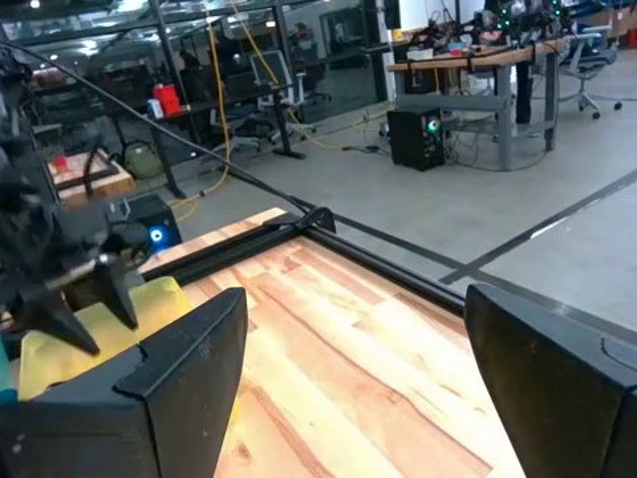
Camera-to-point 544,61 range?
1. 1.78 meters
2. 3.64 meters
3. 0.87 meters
2.
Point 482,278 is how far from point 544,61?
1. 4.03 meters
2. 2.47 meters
2.
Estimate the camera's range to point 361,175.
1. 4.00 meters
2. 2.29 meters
1.
